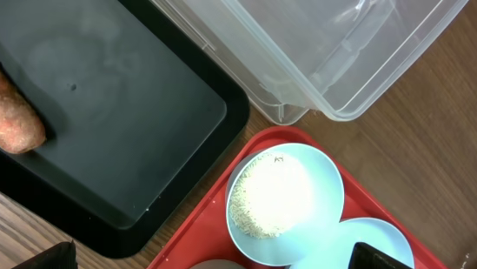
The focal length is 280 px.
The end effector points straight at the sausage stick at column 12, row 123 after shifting 6.0 inches to the left and 0.1 inches up.
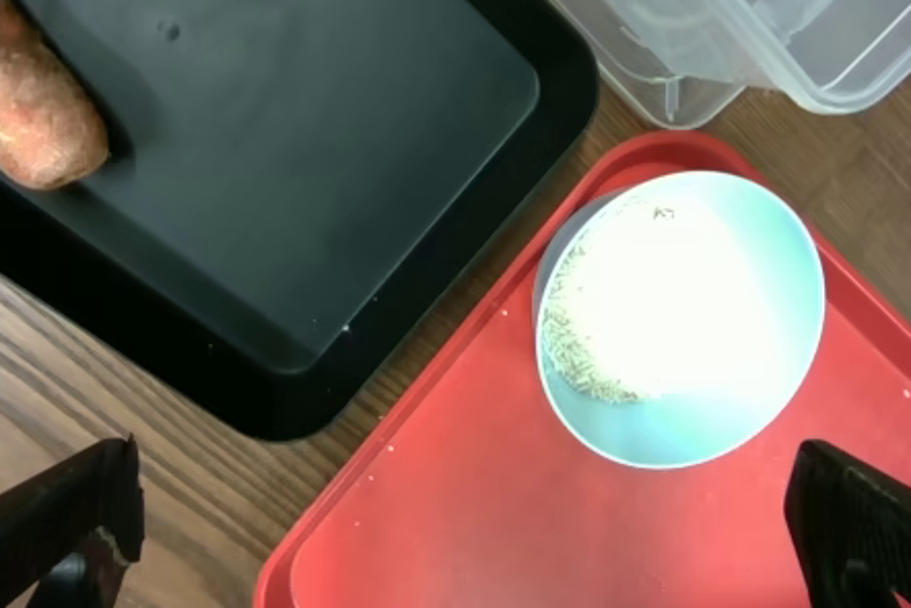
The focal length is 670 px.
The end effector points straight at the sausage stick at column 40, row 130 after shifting 5.4 inches to the left and 0.4 inches up.
